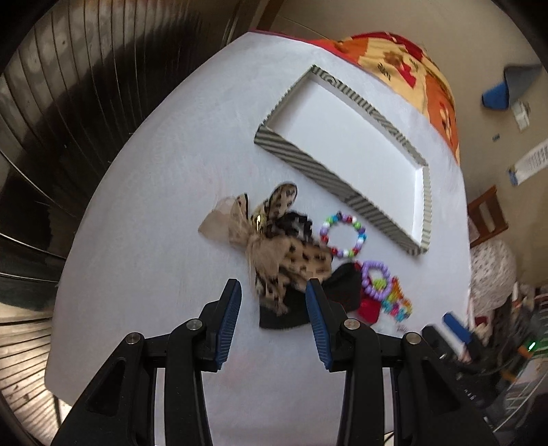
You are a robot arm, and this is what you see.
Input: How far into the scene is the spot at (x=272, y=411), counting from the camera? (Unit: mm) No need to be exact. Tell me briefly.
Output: The depth is 174 mm.
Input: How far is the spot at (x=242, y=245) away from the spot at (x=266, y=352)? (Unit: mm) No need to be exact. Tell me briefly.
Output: Straight line: 115 mm.
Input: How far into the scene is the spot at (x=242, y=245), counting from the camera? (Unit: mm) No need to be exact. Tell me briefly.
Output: I'd say 207 mm.
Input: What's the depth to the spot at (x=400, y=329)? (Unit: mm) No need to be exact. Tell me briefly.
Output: Looks like 270 mm.
